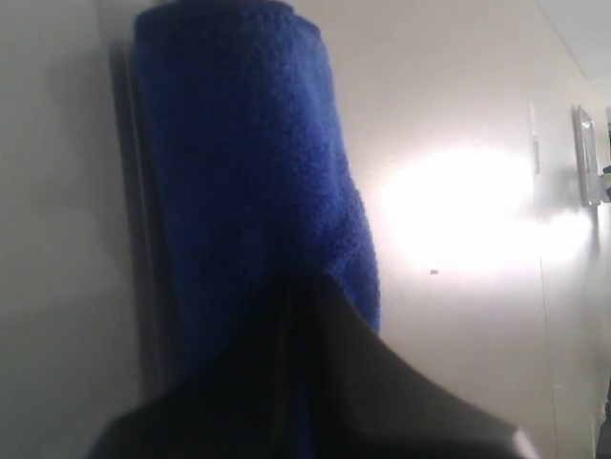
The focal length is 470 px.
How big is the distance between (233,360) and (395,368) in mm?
26

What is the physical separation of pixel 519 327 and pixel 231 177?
0.382 metres

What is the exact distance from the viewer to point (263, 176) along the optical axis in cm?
11.3

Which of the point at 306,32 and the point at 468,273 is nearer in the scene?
the point at 306,32

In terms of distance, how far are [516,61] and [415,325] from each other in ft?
1.201

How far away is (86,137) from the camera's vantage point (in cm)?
11.5

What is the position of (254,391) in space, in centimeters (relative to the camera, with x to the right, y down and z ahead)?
(-0.7, 2.5, 6.6)

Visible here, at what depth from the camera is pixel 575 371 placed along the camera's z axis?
0.608 meters

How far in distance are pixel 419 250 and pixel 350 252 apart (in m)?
0.144

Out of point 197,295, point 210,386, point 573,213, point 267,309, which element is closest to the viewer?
point 210,386

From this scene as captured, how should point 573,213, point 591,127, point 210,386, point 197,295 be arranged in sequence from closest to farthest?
point 210,386
point 197,295
point 573,213
point 591,127

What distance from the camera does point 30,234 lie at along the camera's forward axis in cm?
10.3

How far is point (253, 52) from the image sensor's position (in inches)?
4.29

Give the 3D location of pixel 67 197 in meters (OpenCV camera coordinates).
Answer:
(-0.055, -0.003, 0.110)

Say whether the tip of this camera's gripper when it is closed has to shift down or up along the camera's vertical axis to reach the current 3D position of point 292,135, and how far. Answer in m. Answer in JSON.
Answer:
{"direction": "up", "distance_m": 0.050}

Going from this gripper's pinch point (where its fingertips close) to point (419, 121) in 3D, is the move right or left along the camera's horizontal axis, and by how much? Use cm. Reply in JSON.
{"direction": "right", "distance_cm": 6.7}

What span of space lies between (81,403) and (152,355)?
0.020 meters

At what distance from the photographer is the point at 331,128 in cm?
12.7

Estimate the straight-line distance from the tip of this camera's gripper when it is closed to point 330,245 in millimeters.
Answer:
23

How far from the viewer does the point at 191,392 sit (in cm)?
6.5

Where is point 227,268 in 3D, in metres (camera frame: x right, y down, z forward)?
(-0.019, 0.015, 0.116)

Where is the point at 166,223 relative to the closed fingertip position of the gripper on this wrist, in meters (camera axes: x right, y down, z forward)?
(-0.037, -0.028, 0.002)

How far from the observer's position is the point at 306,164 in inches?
4.60

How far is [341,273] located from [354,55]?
5.30 inches

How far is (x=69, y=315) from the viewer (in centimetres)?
10.8

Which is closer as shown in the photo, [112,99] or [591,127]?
[112,99]

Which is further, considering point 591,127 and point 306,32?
point 591,127
